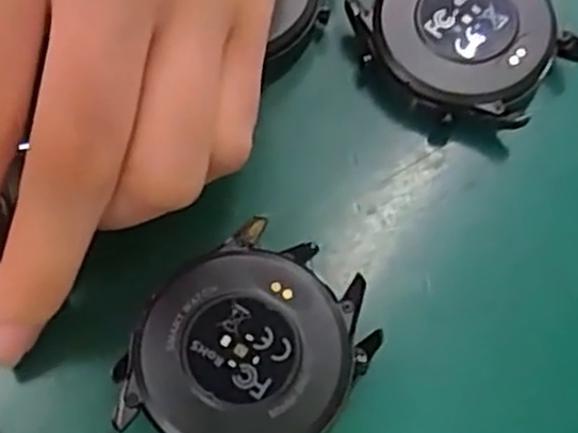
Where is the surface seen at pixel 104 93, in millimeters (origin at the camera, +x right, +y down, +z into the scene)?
(-34, -23, 143)

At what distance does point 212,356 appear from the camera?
6.06 inches

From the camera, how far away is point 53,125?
143mm

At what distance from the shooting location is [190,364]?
153 millimetres

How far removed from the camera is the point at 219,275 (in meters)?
0.16

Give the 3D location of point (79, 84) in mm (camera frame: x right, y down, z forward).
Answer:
(-38, -24, 140)

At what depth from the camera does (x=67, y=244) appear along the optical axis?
0.15 metres

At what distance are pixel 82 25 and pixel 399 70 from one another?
83 mm

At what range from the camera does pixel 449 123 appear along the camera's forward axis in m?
0.20

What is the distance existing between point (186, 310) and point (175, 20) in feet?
0.19

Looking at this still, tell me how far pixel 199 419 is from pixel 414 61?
0.10 meters

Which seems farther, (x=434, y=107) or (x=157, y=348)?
(x=434, y=107)

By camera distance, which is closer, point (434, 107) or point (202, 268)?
point (202, 268)

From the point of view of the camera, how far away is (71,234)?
0.496 feet

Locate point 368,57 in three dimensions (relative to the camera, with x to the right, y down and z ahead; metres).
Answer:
(0.019, -0.039, 0.199)

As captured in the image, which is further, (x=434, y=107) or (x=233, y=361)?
(x=434, y=107)

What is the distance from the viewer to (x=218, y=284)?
16.0cm

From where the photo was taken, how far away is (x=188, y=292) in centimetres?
15.8

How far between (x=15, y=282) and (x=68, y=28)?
0.171 ft
